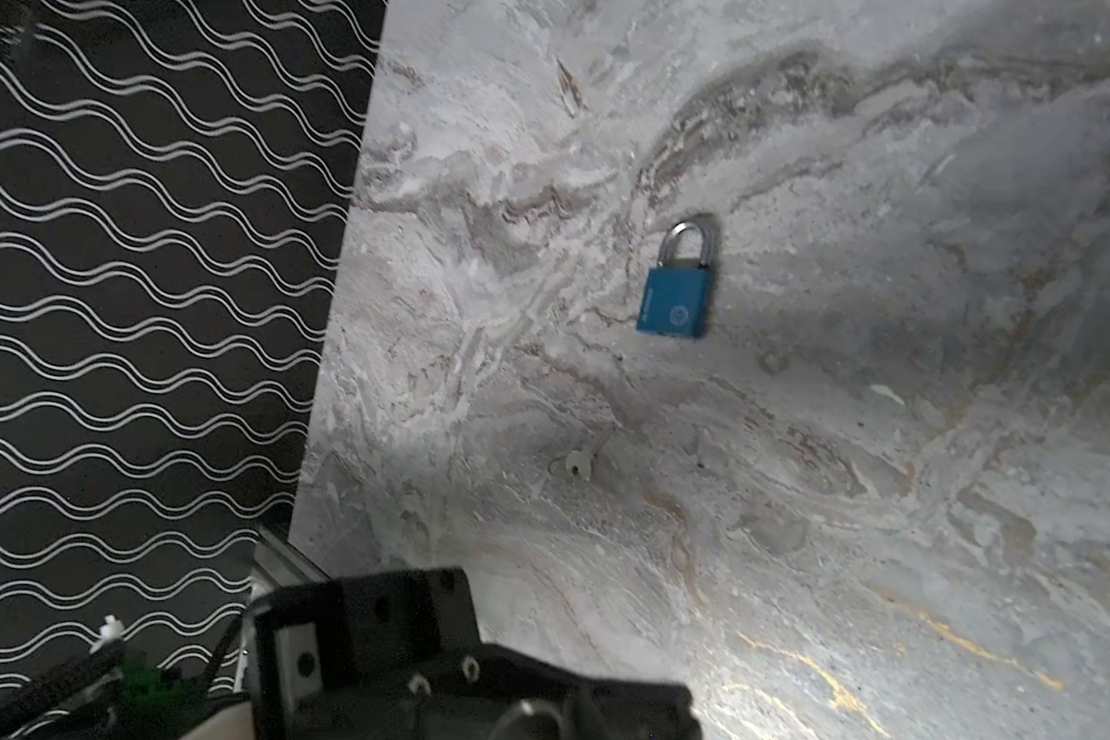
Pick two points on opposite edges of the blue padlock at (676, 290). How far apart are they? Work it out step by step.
Physical size ≈ 6.4 cm
Opposite edges: (668, 335), (690, 218)
Size in the image = √((690 - 668)² + (335 - 218)²) = 119 px
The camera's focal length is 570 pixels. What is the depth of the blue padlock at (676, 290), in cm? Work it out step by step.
Distance = focal length × physical size / size in the image = 570 × 6.4 / 119 = 30.7 cm
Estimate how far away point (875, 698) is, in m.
0.241
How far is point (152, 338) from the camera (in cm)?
56.4
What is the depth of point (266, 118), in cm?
60.8
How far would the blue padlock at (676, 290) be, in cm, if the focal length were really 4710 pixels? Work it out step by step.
Distance = focal length × physical size / size in the image = 4710 × 6.4 / 119 = 253.3 cm
